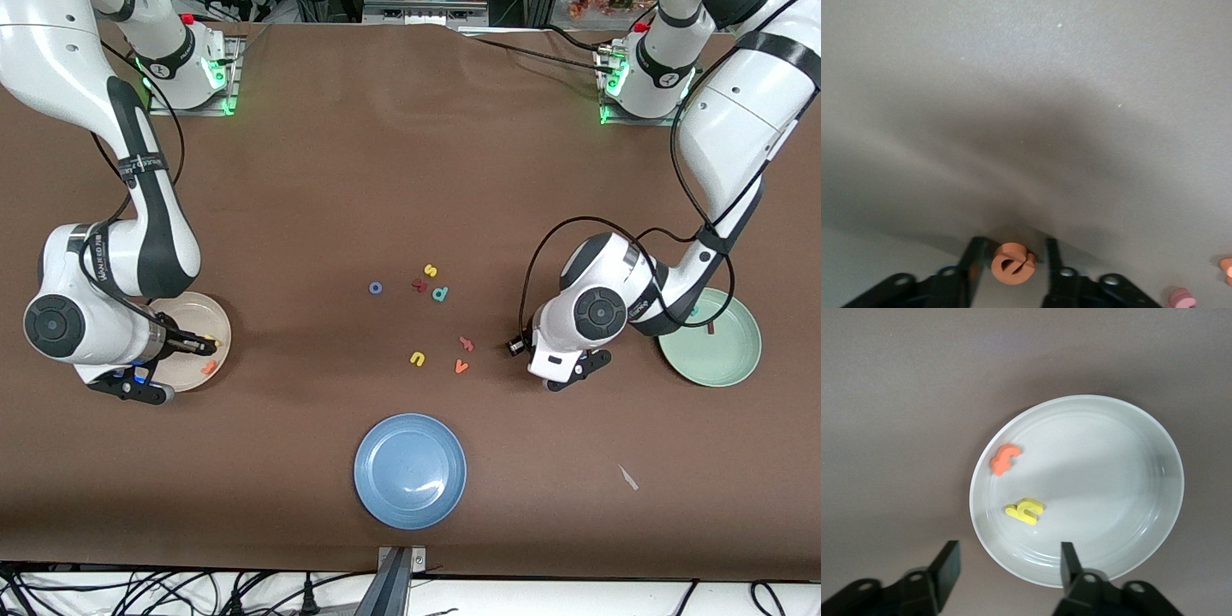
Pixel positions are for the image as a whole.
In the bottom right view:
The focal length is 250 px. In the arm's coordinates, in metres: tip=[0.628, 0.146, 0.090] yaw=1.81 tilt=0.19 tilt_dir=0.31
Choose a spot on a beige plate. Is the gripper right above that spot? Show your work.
Beige plate: pixel (1110, 474)
Spot straight below the gripper: (1015, 498)
Error right in the image ~ 0.093 m
Error up in the image ~ 0.023 m
Image right, in the arm's axes = (cos(yaw), sin(yaw)) = (cos(1.81), sin(1.81)) = (-0.237, 0.972)
Image up, in the arm's axes = (-sin(yaw), cos(yaw)) = (-0.972, -0.237)
Move = error right * image right + error up * image up = 0.093 * (-0.237, 0.972) + 0.023 * (-0.972, -0.237) = (-0.044, 0.085) m
Target = tip + move = (0.628, 0.146) + (-0.044, 0.085) = (0.584, 0.231) m
Distance to move = sqrt((-0.044)**2 + 0.085**2) = 0.096 m
Lined up (within 0.02 m)? 0.096 >= 0.02, so no
